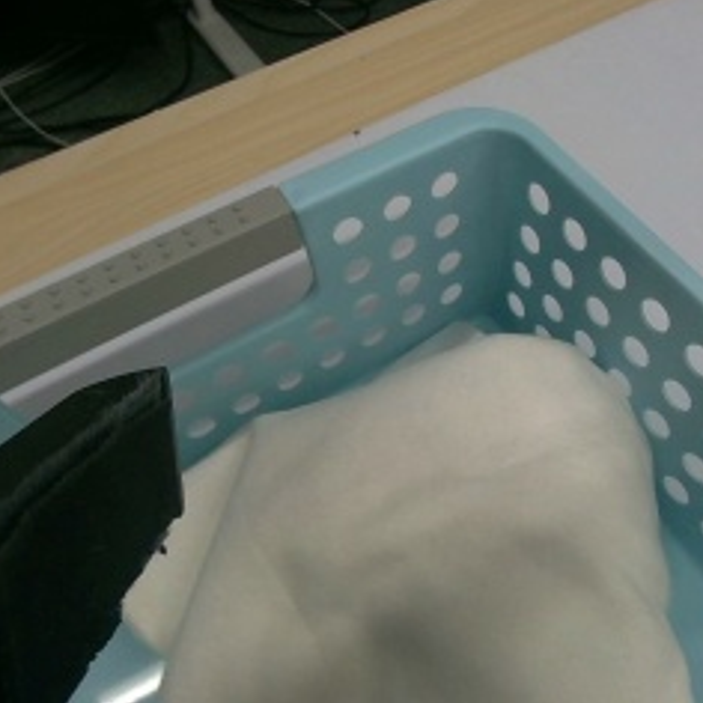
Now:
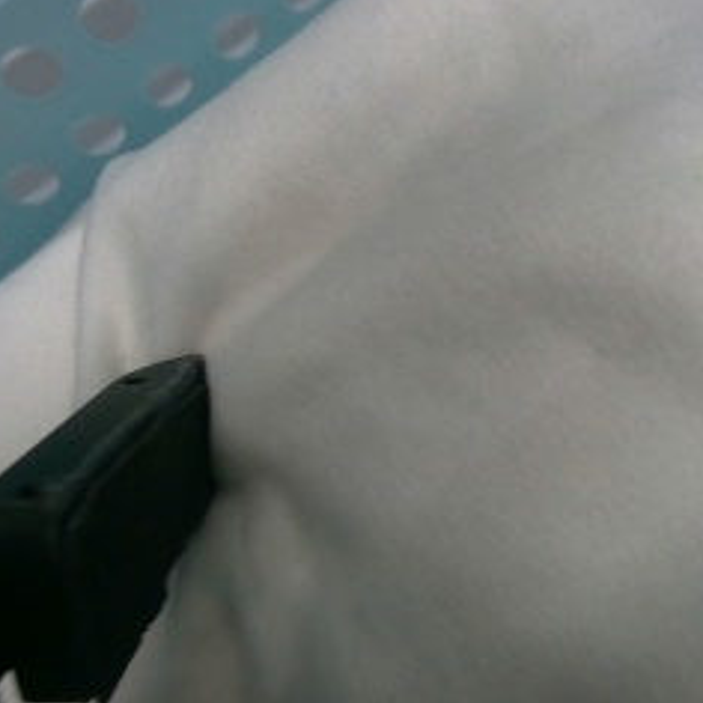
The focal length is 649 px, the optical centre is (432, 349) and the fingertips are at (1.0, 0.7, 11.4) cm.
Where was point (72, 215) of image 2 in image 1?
[247, 423]
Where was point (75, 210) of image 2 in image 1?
[251, 420]
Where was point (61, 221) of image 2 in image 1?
[244, 424]
